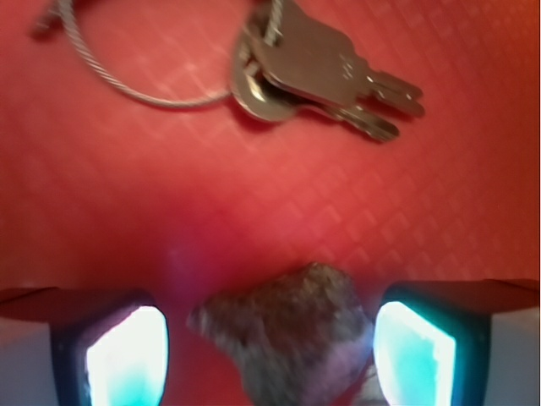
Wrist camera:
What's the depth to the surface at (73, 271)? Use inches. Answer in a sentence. The surface at (73, 271) appears at a camera distance of 2.8 in.
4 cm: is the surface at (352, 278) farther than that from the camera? yep
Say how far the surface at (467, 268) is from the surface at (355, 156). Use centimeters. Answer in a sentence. The surface at (355, 156) lies at a distance from the surface at (467, 268) of about 5.9 cm.
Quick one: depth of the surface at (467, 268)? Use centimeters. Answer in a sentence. The surface at (467, 268) is at a depth of 9.2 cm.
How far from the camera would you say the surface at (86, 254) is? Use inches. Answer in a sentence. In this image, the depth of the surface at (86, 254) is roughly 2.8 in.
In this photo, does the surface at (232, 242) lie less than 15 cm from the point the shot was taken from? yep
